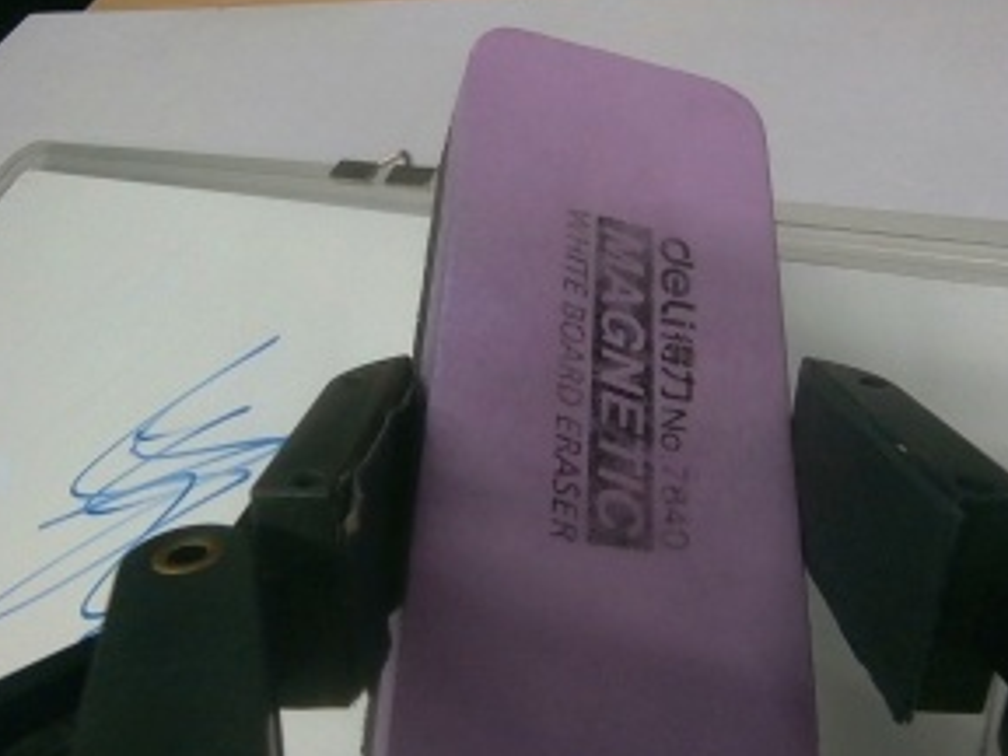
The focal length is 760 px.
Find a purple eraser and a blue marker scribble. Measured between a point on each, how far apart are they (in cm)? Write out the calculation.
Purple eraser: at (596, 673), depth: about 8.0 cm
Blue marker scribble: at (159, 474), depth: about 22.7 cm
Difference in the image plane: about 11.7 cm
Depth difference = 22.7 - 8.0 = 14.7 cm
Distance = sqrt(difference in the image plane^2 + depth difference^2) = sqrt(11.7^2 + 14.7^2) = 18.8 cm
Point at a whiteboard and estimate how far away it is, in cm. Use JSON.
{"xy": [57, 418], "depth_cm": 25.8}
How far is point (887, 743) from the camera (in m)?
0.13
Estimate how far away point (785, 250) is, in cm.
19.0
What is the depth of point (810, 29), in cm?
24.2
